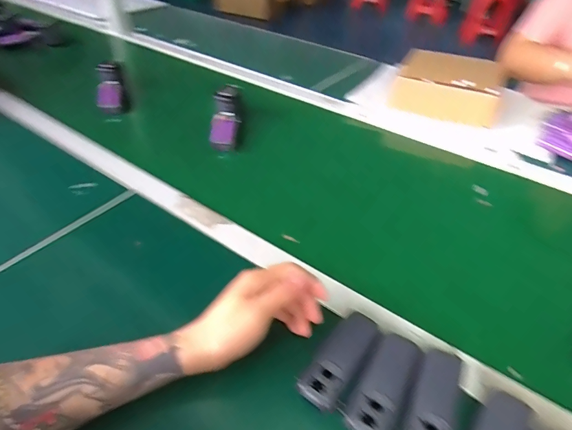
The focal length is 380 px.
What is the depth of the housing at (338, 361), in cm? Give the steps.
Opposite edges: (365, 316), (311, 403)
Physical size ≈ 10.3 cm
Apparent size = sqrt((365 - 311)^2 + (403 - 316)^2) = 102 px
Depth = focal length * physical size / apparent size = 380 * 10.3 / 102 = 38.4 cm
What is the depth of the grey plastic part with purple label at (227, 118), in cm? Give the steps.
Opposite edges: (230, 85), (223, 151)
Physical size ≈ 12.9 cm
Apparent size = sqrt((230 - 223)^2 + (151 - 85)^2) = 66 px
Depth = focal length * physical size / apparent size = 380 * 12.9 / 66 = 74.3 cm
